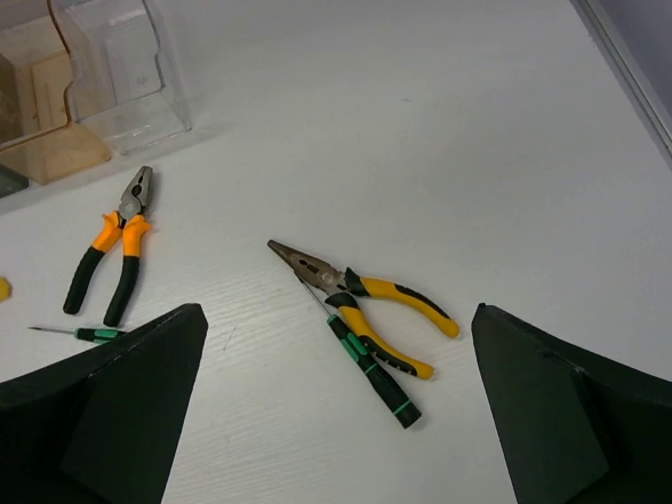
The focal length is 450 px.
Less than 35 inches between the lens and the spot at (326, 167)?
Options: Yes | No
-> Yes
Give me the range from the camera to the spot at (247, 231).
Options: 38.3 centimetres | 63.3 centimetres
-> 38.3 centimetres
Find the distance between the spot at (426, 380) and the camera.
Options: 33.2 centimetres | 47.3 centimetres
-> 33.2 centimetres
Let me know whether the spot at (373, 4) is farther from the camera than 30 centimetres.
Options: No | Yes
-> Yes
